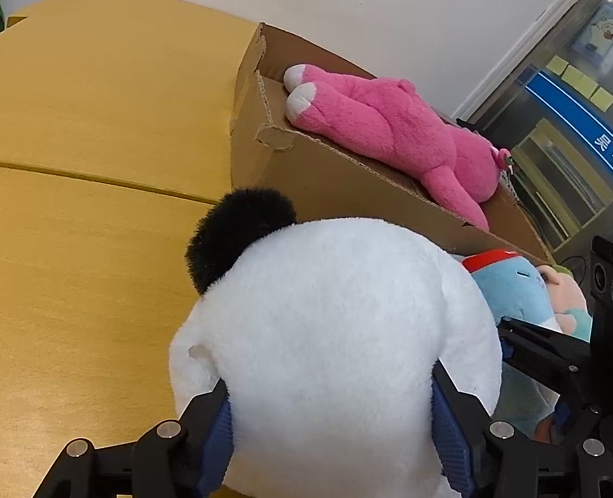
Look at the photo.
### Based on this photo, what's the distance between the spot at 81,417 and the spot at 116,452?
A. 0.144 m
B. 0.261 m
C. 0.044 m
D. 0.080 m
D. 0.080 m

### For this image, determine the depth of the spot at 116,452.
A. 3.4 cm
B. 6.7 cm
B. 6.7 cm

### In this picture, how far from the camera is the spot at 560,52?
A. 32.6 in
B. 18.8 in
A. 32.6 in

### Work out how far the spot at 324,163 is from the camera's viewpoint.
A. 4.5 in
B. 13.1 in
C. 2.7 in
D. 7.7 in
D. 7.7 in

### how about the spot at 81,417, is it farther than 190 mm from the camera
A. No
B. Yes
A. No

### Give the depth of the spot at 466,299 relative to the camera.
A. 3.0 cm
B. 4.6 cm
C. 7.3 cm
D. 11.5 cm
D. 11.5 cm

